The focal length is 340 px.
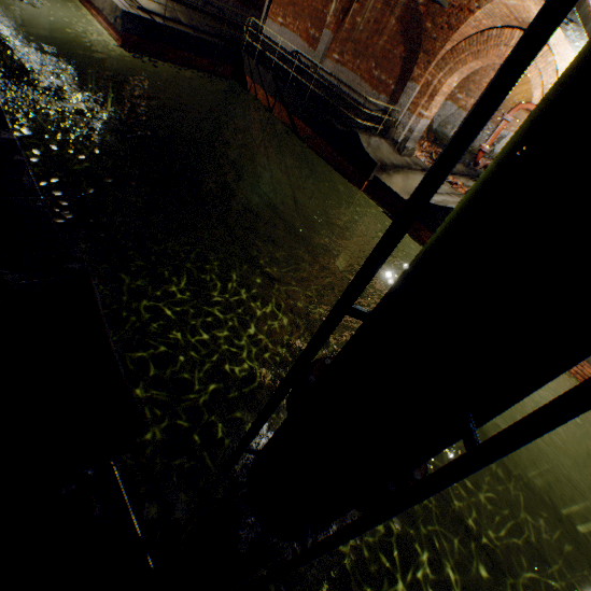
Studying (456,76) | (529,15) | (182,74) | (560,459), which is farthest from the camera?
(182,74)

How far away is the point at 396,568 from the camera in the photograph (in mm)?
7788

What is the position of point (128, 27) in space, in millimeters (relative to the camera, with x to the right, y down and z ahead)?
(-5971, -9619, 12068)

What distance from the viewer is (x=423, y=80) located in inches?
464

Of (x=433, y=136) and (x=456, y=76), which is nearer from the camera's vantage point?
(x=456, y=76)

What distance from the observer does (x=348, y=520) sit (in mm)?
8242

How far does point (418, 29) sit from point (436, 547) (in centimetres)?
1580

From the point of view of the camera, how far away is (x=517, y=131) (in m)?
1.61

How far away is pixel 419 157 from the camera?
14705mm

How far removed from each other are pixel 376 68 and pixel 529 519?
619 inches

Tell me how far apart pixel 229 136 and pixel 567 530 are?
63.1ft

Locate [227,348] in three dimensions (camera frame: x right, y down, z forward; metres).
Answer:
(-2.00, 1.54, 10.28)

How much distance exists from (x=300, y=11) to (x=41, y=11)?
13817 millimetres

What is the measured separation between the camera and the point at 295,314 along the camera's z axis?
1222cm

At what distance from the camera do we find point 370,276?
78.1 inches

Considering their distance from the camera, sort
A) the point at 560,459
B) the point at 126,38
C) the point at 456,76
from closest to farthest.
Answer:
1. the point at 560,459
2. the point at 456,76
3. the point at 126,38

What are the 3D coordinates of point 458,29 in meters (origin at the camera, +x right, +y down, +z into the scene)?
(4.98, -8.15, 10.17)

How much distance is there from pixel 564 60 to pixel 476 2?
2.86 meters

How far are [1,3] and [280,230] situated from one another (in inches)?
482

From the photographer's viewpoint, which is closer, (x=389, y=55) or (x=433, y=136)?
(x=389, y=55)

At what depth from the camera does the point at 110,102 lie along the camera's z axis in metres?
14.1

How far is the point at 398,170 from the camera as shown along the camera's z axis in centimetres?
1231

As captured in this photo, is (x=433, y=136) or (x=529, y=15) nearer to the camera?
(x=529, y=15)
